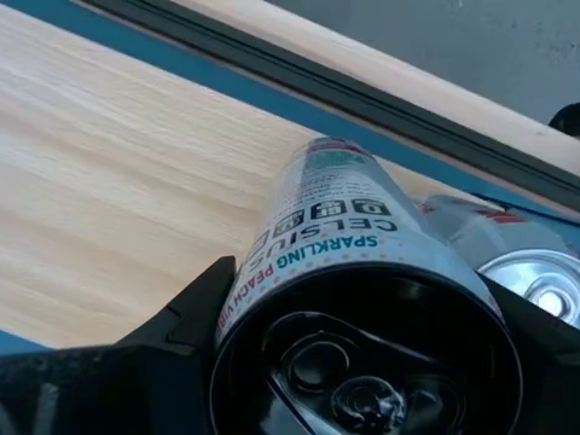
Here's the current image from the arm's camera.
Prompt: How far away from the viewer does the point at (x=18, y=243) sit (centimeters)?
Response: 26.1

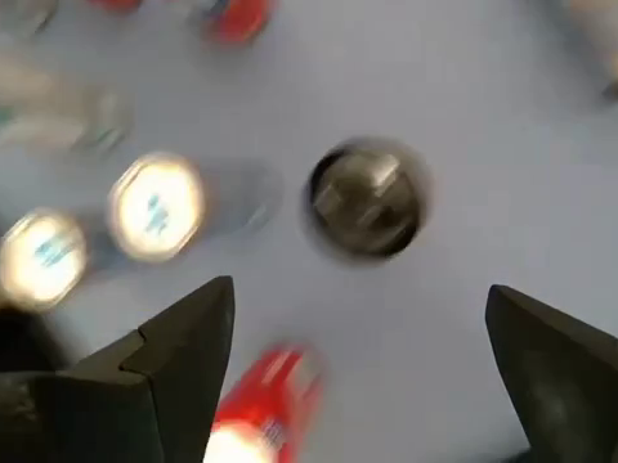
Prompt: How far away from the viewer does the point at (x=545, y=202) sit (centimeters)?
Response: 30.2

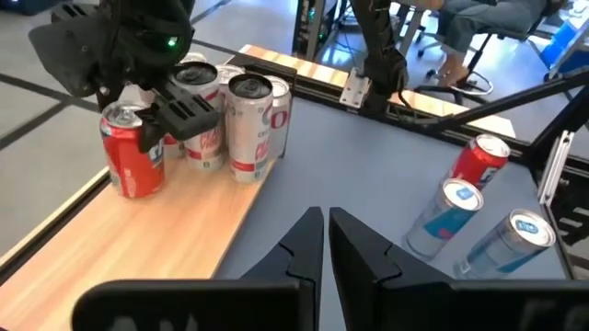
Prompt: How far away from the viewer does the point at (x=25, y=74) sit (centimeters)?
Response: 194.9

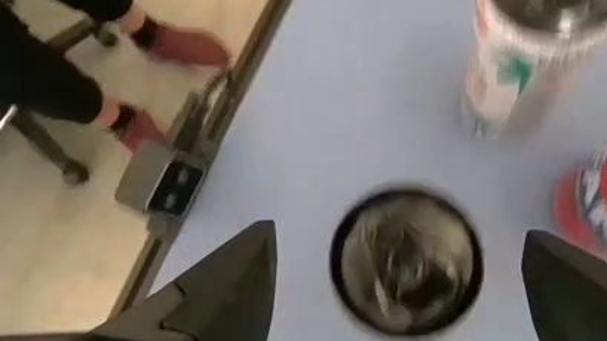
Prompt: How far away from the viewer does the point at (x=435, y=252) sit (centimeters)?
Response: 16.5

